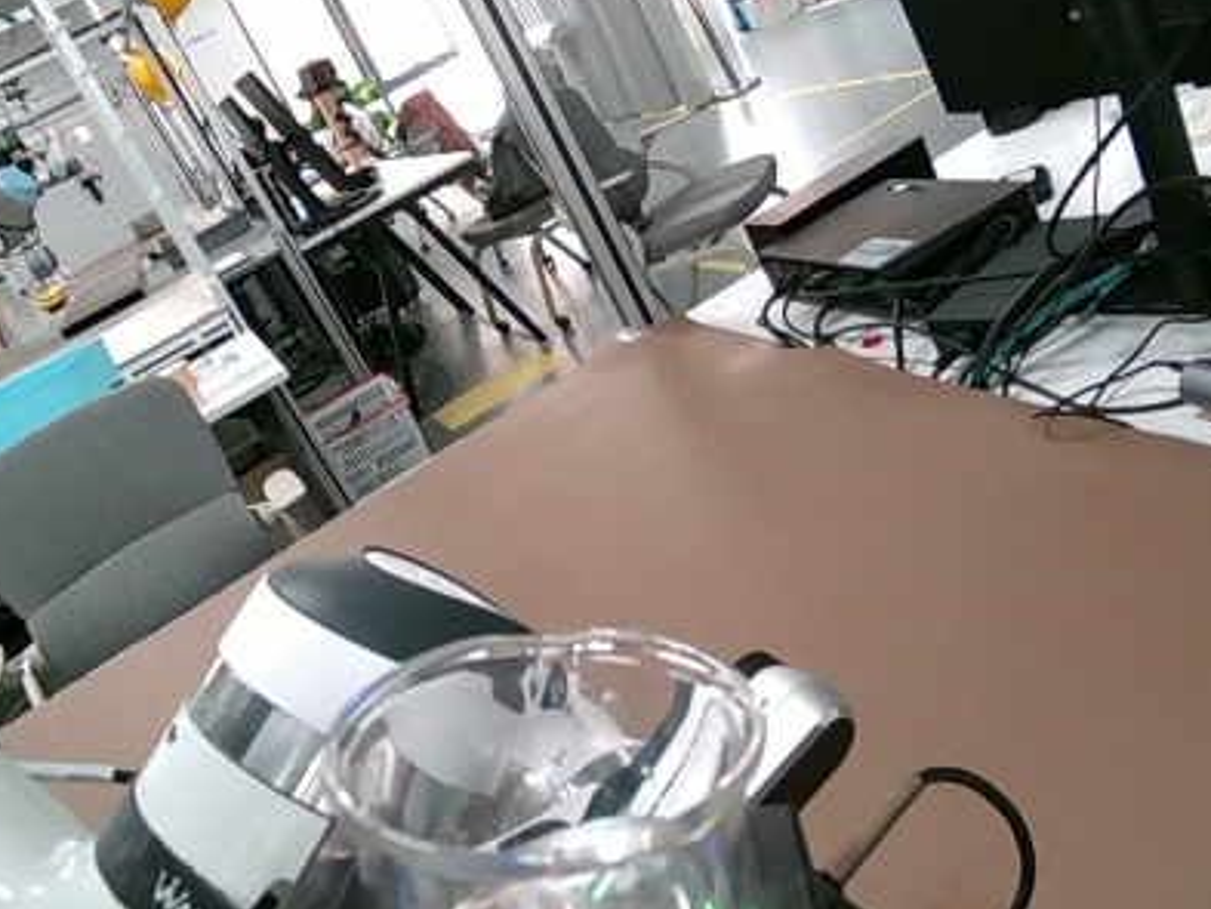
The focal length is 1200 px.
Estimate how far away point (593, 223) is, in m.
1.344
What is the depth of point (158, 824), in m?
0.283
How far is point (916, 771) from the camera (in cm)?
58.6
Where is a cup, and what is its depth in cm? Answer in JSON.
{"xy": [534, 793], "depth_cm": 16.6}
